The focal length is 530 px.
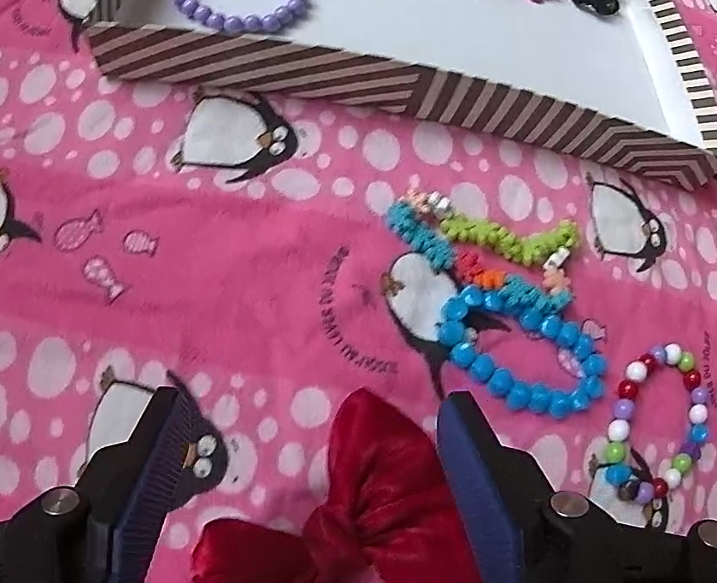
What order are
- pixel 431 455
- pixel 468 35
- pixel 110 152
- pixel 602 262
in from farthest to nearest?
1. pixel 468 35
2. pixel 602 262
3. pixel 110 152
4. pixel 431 455

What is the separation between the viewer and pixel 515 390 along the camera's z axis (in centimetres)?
19.2

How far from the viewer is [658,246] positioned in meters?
0.241

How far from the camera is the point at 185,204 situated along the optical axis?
0.201 metres

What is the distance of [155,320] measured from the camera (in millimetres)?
182

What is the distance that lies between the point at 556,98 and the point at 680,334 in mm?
128

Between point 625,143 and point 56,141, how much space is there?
10.46 inches

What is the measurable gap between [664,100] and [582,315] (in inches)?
6.91

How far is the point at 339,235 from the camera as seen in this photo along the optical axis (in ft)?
0.680

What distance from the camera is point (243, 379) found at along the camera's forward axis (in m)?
0.182

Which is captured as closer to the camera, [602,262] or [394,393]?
[394,393]

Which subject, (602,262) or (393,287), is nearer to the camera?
(393,287)

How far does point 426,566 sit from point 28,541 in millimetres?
128

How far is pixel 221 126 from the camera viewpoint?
0.216 metres

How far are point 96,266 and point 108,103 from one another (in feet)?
0.269

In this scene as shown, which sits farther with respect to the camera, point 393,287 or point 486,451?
point 393,287

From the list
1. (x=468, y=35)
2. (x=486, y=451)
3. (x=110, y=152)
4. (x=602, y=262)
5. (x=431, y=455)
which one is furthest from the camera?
(x=468, y=35)

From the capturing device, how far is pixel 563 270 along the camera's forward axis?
222mm

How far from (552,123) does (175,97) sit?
172 millimetres

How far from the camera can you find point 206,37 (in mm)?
189

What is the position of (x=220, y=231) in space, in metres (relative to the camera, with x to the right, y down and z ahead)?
(-0.053, -0.024, 0.200)

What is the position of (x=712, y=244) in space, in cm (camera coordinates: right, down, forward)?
(20.2, -2.5, 25.0)

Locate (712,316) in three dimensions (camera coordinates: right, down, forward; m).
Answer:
(0.187, 0.014, 0.233)
